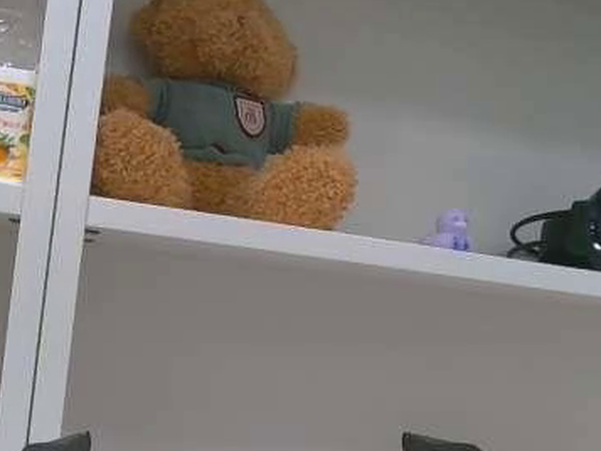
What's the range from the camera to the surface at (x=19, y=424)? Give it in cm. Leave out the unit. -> 36.1
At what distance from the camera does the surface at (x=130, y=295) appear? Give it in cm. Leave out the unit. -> 61.7
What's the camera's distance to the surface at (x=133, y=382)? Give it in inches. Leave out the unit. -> 24.2
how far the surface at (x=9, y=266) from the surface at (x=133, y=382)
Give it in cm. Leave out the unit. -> 16.1
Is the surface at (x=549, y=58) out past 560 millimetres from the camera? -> yes
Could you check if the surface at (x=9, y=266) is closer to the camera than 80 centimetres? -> yes
